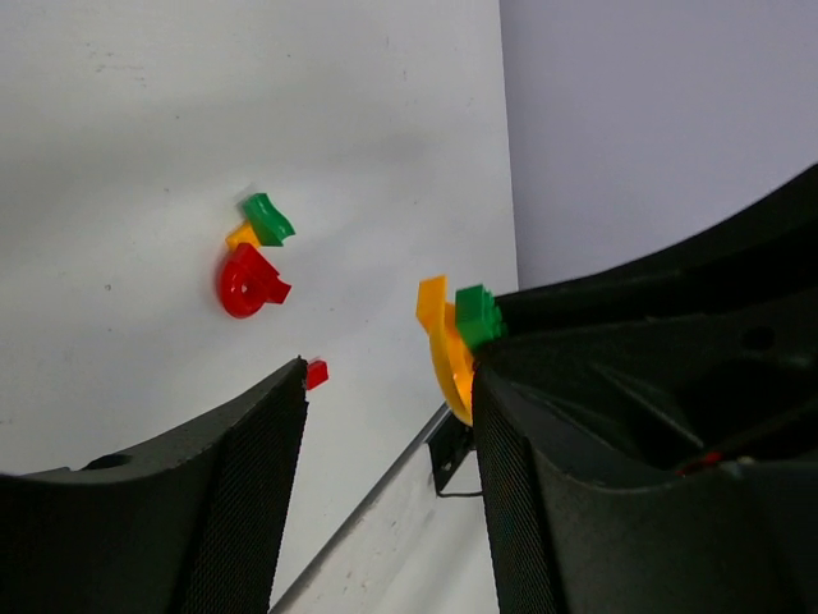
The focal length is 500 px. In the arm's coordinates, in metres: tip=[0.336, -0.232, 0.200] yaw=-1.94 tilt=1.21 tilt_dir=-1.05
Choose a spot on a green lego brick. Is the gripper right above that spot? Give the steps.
Green lego brick: pixel (271, 227)
Spot straight below the gripper: (76, 330)
Error right in the image ≈ 0.108 m
Error up in the image ≈ 0.060 m
Image right, in the arm's axes = (cos(yaw), sin(yaw)) = (cos(-1.94), sin(-1.94)) = (-0.361, -0.933)
Image up, in the arm's axes = (-sin(yaw), cos(yaw)) = (0.933, -0.361)
Move = error right × image right + error up × image up = 0.108 × (-0.361, -0.933) + 0.060 × (0.933, -0.361) = (0.017, -0.122) m
Target = tip + move = (0.336, -0.232) + (0.017, -0.122) = (0.353, -0.354) m
Length of the move = √(0.017² + (-0.122)²) = 0.123 m
Lined up (within 0.02 m)? 0.123 ≥ 0.02, so no
